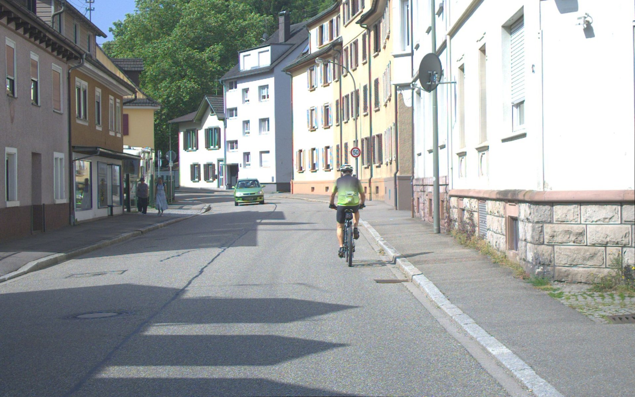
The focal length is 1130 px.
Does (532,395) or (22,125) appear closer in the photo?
(532,395)

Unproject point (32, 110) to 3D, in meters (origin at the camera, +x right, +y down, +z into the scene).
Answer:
(-7.28, -2.14, 29.13)

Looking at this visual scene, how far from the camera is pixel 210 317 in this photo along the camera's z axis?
1242 centimetres

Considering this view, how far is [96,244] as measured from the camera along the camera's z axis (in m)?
26.9

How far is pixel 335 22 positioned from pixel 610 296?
6567 cm

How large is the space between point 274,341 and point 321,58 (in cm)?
6867

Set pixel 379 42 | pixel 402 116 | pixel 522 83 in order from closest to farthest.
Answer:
1. pixel 522 83
2. pixel 402 116
3. pixel 379 42

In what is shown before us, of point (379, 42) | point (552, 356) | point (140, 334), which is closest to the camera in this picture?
point (552, 356)

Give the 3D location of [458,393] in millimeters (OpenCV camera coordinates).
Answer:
(1035, 1425, 8164)

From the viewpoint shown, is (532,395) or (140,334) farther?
(140,334)

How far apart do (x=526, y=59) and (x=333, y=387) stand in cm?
1014

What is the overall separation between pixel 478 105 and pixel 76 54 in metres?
16.2

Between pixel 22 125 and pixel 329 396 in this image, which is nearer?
pixel 329 396

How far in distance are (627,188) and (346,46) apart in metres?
57.5

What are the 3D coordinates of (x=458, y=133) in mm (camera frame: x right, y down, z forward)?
(3344, -1426, 26548)

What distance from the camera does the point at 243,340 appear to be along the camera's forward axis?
35.3 ft

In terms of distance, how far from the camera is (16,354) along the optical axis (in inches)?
400

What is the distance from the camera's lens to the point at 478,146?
22.9 meters

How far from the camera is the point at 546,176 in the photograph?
49.0 feet

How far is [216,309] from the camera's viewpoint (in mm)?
13220

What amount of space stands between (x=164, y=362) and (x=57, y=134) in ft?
78.5

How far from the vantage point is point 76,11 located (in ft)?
130

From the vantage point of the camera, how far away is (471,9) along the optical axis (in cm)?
2364
